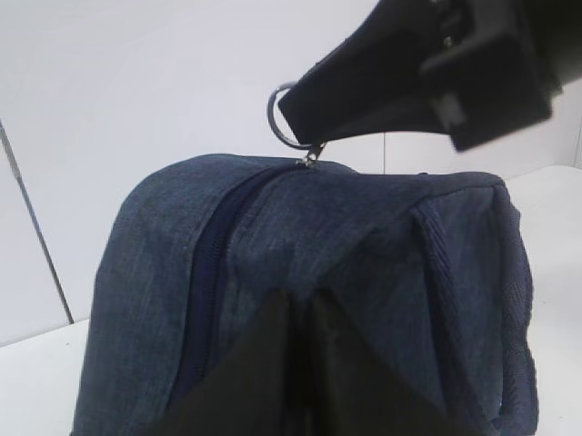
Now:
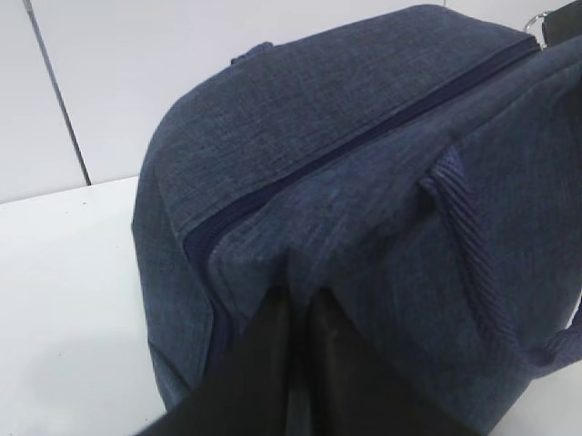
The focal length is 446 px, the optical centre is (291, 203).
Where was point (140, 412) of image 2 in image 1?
out of view
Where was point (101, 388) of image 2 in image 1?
out of view
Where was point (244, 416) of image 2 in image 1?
on the gripper
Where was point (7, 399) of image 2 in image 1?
out of view
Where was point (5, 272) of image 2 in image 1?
out of view
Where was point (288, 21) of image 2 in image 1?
[248, 149]
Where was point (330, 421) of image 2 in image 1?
on the gripper
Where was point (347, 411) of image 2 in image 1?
on the gripper
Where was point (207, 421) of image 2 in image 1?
on the gripper
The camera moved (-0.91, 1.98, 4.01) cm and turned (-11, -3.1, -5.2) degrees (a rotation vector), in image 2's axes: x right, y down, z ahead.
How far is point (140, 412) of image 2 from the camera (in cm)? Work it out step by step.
In image 1: out of view, so can't triangulate
Estimated depth ~ 24.9 cm
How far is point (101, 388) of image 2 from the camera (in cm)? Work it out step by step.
In image 1: out of view, so can't triangulate
Estimated depth ~ 26.1 cm
